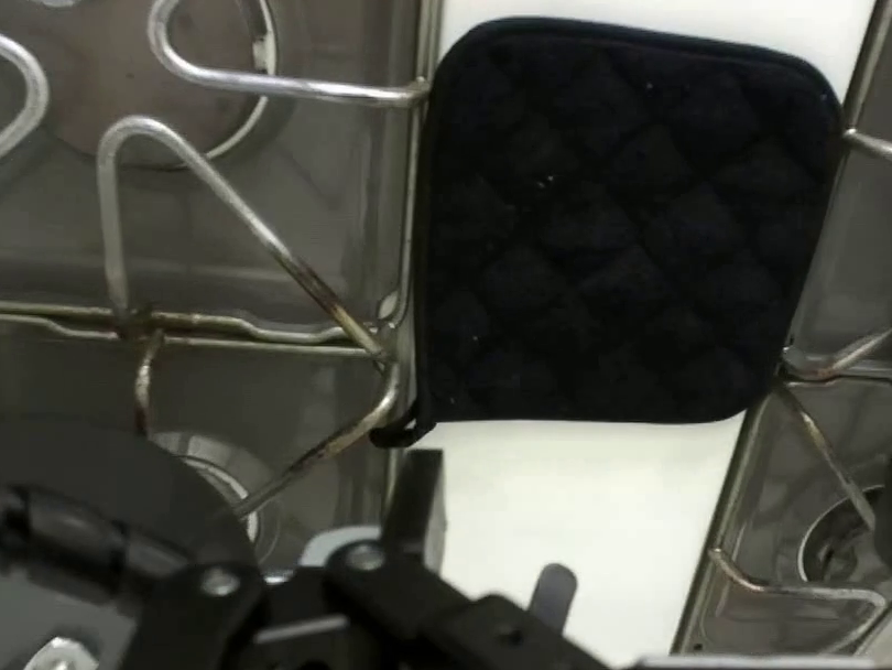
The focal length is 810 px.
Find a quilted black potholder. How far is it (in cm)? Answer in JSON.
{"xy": [629, 147], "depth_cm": 31.8}
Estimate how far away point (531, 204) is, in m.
0.33
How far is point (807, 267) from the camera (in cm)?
35.2
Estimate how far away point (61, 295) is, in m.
0.35
